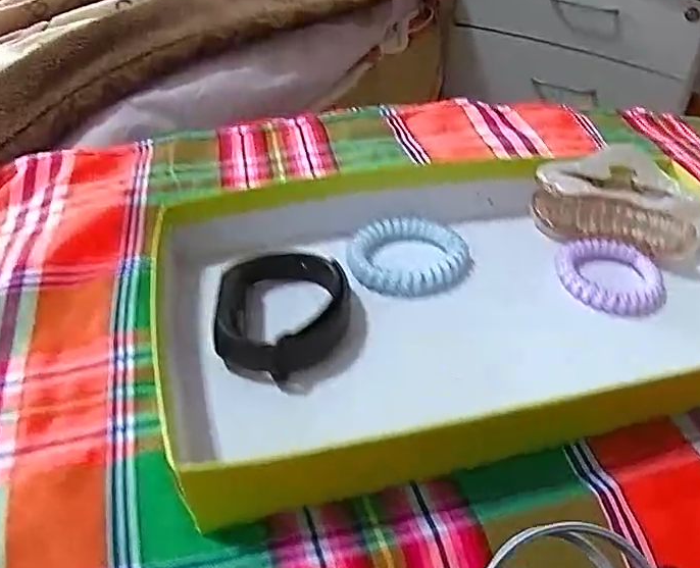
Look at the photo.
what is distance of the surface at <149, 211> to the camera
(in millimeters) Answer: 327 mm
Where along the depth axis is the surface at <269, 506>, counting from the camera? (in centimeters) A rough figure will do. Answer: 19 cm
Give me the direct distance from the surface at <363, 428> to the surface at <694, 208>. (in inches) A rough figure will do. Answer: 8 in
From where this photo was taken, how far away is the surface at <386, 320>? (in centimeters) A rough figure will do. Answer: 26 cm
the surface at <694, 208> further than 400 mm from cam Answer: no
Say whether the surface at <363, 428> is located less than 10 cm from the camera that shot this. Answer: no
